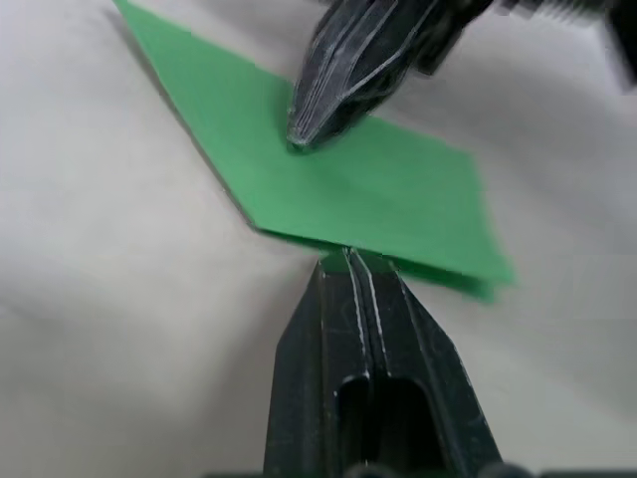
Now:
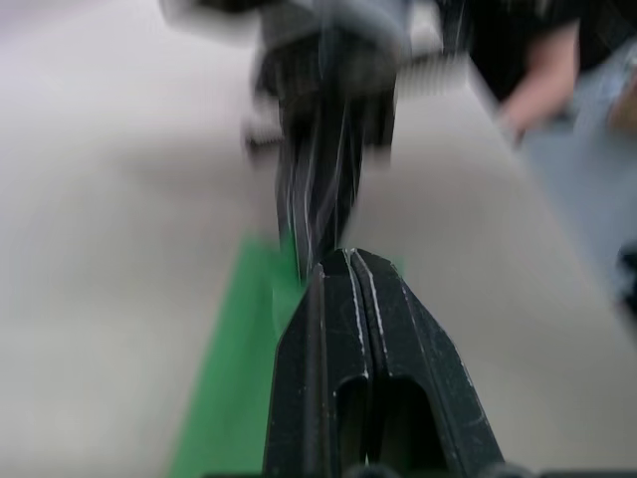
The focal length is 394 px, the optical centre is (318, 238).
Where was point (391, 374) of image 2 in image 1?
on the gripper
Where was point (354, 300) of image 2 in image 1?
on the gripper
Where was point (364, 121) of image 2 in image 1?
moved
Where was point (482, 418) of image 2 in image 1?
on the gripper
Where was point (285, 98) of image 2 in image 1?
out of view
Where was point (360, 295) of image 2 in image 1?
on the gripper
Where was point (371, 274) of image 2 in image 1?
on the gripper
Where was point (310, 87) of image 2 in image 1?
out of view
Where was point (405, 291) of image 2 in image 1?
on the gripper
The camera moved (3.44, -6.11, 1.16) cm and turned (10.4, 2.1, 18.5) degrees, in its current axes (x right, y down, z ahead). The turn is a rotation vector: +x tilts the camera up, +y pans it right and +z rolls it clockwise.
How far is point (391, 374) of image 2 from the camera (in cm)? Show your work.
In image 1: it moves with the camera, so can't triangulate
Depth by eye ≈ 5.8 cm
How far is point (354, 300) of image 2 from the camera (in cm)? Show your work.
In image 1: it moves with the camera, so can't triangulate
Depth by eye ≈ 6.9 cm
